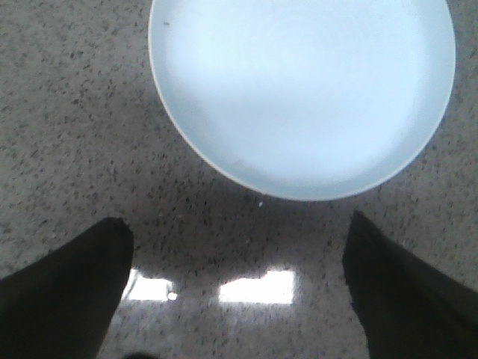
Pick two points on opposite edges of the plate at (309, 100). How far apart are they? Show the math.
Actual size ≈ 17.0 cm
Edge pixels: (162, 100), (447, 100)
Apparent size = 447 - 162 = 285 px
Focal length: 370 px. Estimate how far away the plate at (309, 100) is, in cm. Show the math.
Distance = focal length × actual size / apparent size = 370 × 17.0 / 285 = 22.1 cm
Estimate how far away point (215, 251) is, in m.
0.216
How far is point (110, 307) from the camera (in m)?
0.097
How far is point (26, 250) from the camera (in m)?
0.206
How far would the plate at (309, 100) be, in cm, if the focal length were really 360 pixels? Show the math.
Distance = focal length × actual size / apparent size = 360 × 17.0 / 285 = 21.5 cm
